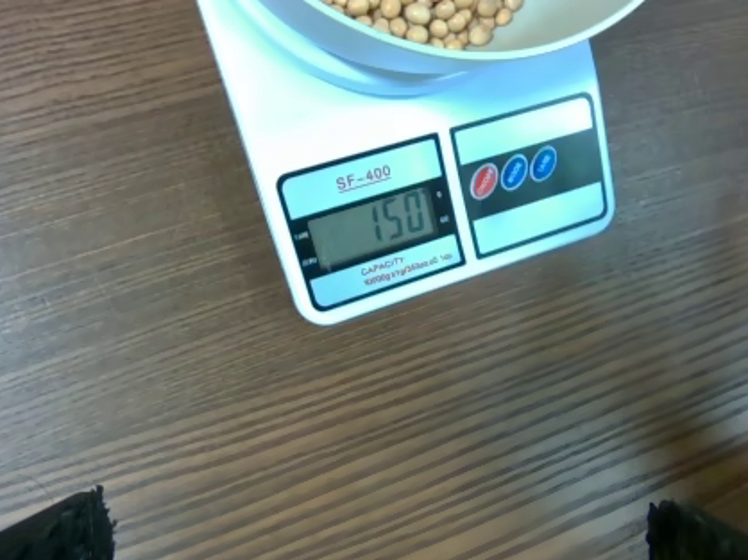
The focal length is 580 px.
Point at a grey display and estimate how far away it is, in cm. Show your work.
Pixel: (387, 222)
Opposite edges: (316, 246), (431, 208)
Span in the image = √((431 - 316)² + (246 - 208)²) = 121 px
Physical span ≈ 5.0 cm
Distance from the camera = focal length × physical span / span in the image = 580 × 5.0 / 121 = 24.0 cm
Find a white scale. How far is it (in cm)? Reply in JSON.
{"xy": [426, 186], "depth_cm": 23.6}
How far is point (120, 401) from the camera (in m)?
0.232
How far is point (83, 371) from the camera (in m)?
0.227
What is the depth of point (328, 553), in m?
0.262
